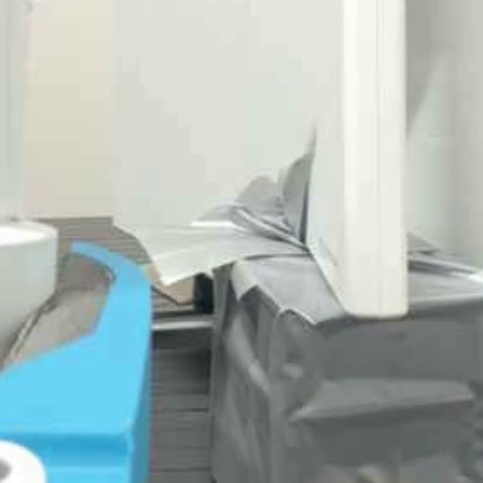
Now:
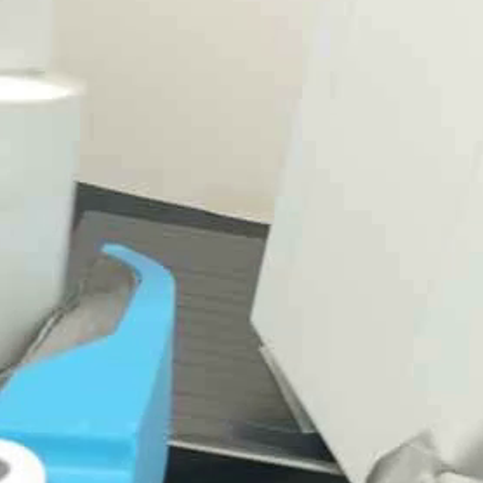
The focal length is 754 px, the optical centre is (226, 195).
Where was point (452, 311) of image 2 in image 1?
[259, 81]
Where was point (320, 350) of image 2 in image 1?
[171, 203]
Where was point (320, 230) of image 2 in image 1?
[150, 107]
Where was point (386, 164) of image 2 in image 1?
[189, 14]
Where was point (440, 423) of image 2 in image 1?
[270, 169]
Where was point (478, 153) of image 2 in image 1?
out of view
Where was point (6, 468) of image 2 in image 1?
on the gripper
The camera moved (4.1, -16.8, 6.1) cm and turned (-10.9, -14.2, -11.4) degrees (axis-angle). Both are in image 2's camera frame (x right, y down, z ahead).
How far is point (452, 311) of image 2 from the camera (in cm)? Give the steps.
Same point in image 1: (259, 81)
Lens distortion: small
Without the rotation = (259, 81) rotated by (10.9, 14.2, 11.4) degrees = (498, -51)
Shift in y = -51 - 311 = -362 px
Pixels from centre = -51 - 195 = -246 px
Depth = (focal length * move down - pixels from centre * move ahead) / shift = (754 * (-16.8) - (-246) * 6.1) / (-362) = (-12667.2 - (-1500.6)) / (-362) = -11166.6 / (-362) = 30.8 cm
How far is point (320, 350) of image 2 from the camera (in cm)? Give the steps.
Same point in image 1: (171, 203)
Lens distortion: small
Without the rotation = (171, 203) rotated by (10.9, 14.2, 11.4) degrees = (373, 65)
Shift in y = 65 - 350 = -285 px
Pixels from centre = 65 - 195 = -130 px
Depth = (focal length * move down - pixels from centre * move ahead) / shift = (754 * (-16.8) - (-130) * 6.1) / (-285) = (-12667.2 - (-793)) / (-285) = -11874.2 / (-285) = 41.7 cm
